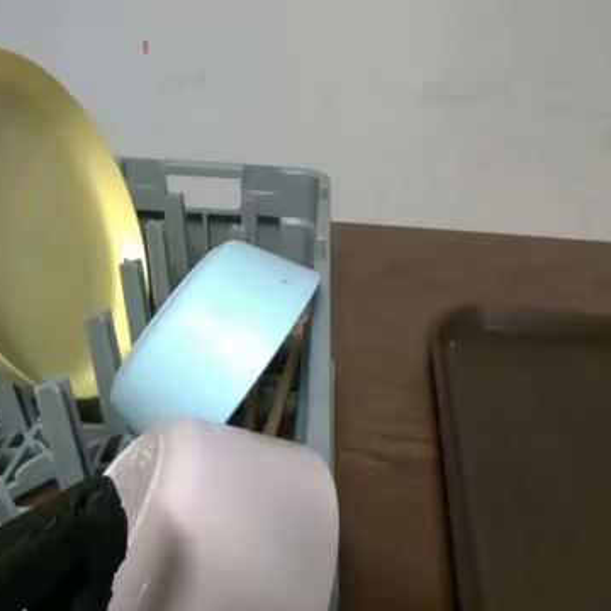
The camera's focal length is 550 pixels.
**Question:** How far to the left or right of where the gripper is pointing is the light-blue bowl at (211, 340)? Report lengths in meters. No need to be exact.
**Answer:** 0.06 meters to the left

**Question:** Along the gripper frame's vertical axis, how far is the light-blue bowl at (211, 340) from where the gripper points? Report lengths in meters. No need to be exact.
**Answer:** 0.04 meters down

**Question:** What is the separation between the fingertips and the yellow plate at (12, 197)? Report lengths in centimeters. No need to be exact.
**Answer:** 29 centimeters

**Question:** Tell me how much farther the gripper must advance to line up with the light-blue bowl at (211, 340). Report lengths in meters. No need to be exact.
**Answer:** 0.12 meters

